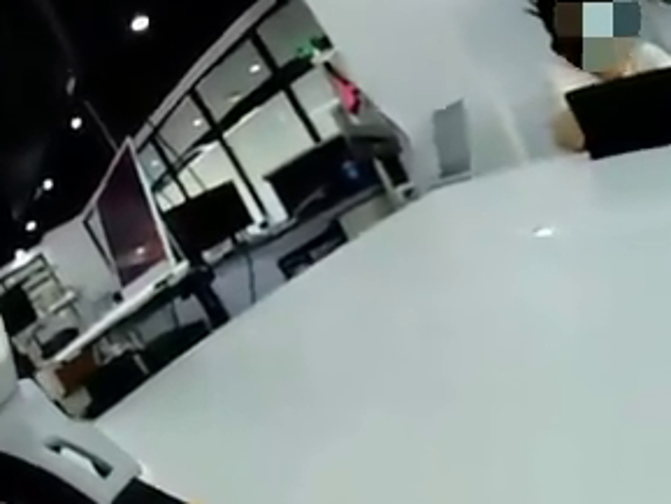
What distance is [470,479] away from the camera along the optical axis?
18.0 cm

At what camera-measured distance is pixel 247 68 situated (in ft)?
11.620

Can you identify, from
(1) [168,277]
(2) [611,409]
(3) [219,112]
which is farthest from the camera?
(3) [219,112]

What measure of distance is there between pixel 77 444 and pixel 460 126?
2145 mm

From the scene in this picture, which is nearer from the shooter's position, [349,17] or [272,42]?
[349,17]

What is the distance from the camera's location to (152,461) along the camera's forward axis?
1.136 feet

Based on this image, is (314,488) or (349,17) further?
(349,17)

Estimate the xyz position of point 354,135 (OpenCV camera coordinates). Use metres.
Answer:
(0.104, -0.593, 2.442)

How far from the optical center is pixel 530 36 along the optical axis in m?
1.979

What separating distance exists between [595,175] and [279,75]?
3.111 m

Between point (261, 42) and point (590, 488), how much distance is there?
3694 millimetres

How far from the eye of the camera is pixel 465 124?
205.8 centimetres

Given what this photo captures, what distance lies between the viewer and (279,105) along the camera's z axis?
11.665ft

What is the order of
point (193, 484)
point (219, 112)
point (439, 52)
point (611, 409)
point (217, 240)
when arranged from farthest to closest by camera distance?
point (219, 112) > point (217, 240) > point (439, 52) > point (193, 484) > point (611, 409)

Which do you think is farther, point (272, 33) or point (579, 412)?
point (272, 33)

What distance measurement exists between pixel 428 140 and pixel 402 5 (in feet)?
2.279

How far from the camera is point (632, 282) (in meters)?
0.290

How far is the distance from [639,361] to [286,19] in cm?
347.8

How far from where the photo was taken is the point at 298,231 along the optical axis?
2.168 meters

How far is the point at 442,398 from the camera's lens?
25.5 centimetres

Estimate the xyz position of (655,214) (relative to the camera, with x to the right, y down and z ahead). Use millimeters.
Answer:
(302, -60, 397)

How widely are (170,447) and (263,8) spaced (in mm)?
3235

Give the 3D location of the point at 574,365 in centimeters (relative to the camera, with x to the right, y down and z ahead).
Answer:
(12.5, 5.0, 22.8)
